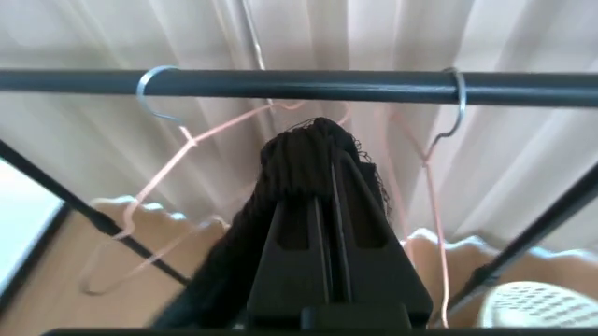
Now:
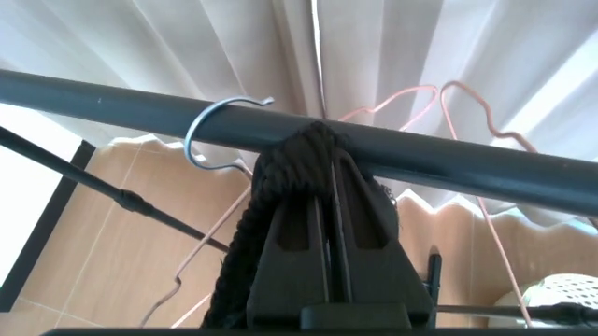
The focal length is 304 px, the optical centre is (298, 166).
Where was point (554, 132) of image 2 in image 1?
[470, 150]
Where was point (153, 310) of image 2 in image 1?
out of view
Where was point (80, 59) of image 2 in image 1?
[71, 116]
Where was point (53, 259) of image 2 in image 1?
[12, 333]
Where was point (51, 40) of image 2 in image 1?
[48, 101]
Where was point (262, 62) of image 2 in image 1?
[227, 107]
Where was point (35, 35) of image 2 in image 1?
[34, 97]
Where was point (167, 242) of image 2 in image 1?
[141, 300]
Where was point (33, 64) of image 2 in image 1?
[25, 126]
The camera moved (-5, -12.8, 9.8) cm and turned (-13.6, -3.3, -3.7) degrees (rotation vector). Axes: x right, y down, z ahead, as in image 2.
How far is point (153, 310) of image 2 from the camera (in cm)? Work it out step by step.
Same point in image 1: out of view, so can't triangulate
Depth ≈ 127.8 cm
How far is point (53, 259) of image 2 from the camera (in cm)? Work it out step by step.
Same point in image 1: (12, 333)
Lens distortion: too large to triangulate
Depth ≈ 146.5 cm
